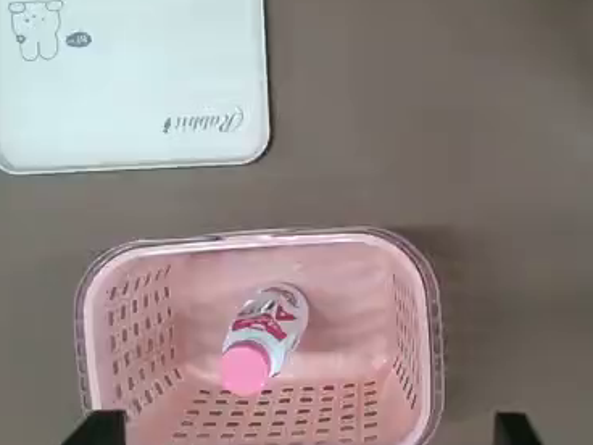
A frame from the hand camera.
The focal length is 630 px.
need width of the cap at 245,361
3.7 cm.
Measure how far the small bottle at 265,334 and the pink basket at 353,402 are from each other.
16.0 cm.
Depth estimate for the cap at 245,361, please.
47.6 cm.
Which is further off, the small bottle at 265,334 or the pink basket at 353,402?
The pink basket.
